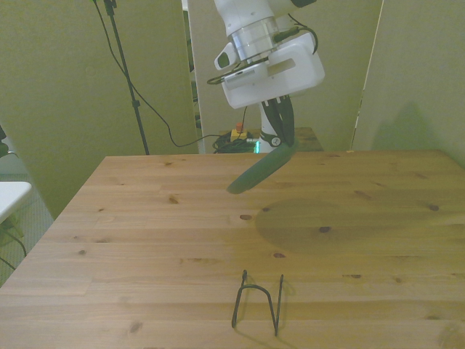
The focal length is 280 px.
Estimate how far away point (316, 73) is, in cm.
44.1
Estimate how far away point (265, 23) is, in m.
0.451
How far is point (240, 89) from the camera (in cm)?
54.4
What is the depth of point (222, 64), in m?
0.523
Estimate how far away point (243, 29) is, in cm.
45.2
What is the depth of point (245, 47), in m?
0.463
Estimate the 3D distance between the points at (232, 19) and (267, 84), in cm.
12.0
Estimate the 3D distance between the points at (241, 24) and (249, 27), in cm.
1.4
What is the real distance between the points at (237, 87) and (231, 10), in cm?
13.4
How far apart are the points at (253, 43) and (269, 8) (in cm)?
6.4
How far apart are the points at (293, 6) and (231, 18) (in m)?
0.133
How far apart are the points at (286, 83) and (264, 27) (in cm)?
9.4
